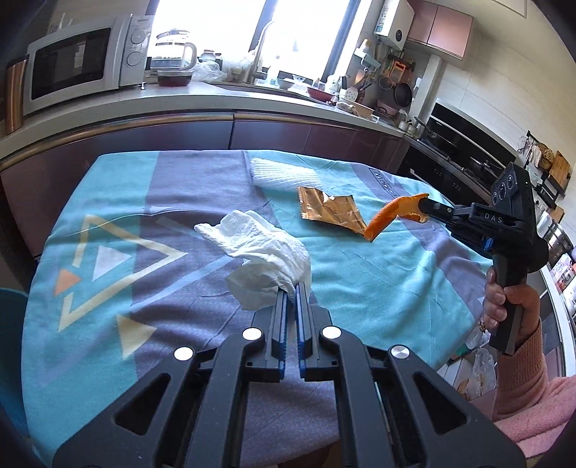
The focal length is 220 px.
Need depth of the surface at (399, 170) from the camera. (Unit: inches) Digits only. 59.4
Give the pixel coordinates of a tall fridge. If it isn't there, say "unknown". unknown
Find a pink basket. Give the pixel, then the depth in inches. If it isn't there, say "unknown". unknown
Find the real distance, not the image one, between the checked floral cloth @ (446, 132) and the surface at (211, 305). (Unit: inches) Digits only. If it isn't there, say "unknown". unknown
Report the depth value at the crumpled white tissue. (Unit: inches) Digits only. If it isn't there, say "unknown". 4.9
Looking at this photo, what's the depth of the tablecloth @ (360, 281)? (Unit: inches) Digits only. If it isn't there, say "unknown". 9.6
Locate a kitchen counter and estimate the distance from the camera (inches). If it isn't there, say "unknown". (216, 97), 19.1in
